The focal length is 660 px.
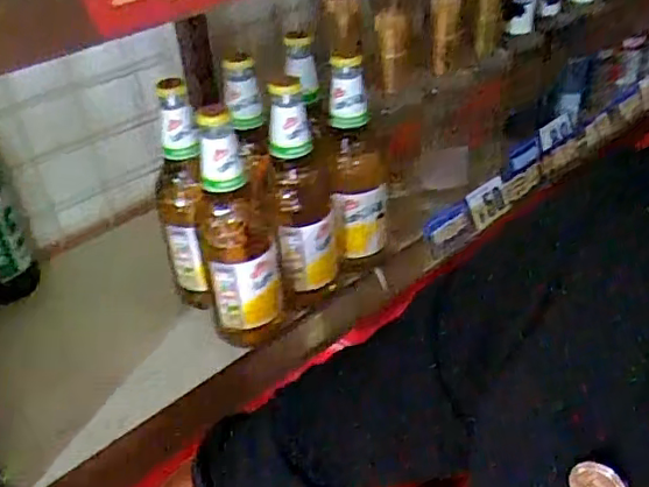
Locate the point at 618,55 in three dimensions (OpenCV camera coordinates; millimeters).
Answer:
(403, -258, 911)

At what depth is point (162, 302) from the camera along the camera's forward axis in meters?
0.785

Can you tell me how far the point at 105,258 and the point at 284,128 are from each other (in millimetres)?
295

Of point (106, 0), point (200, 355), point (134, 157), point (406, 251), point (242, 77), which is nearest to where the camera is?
point (106, 0)

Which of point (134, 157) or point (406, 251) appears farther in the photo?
point (134, 157)

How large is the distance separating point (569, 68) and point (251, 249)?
1.678 ft

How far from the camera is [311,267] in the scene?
0.649 meters

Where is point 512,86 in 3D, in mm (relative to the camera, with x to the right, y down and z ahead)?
(215, -180, 763)

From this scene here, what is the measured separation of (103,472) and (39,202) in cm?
36.4

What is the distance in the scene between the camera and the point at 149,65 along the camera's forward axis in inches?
28.59

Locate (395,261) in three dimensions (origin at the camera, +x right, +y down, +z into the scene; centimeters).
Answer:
(7.7, 2.0, 72.2)

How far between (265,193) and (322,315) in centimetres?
15.3

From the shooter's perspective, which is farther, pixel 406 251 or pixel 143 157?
pixel 143 157

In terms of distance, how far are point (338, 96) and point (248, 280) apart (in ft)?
0.607

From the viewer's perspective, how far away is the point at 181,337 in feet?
2.200

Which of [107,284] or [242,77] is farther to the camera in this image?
[107,284]

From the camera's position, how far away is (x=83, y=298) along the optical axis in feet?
2.459

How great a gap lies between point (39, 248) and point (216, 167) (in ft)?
0.927

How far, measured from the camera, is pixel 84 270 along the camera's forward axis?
73.8 cm

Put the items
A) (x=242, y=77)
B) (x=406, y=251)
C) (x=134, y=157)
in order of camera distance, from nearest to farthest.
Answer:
(x=242, y=77), (x=406, y=251), (x=134, y=157)

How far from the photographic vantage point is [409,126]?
0.686 m

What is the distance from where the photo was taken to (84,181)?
31.43 inches

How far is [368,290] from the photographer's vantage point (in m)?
0.700
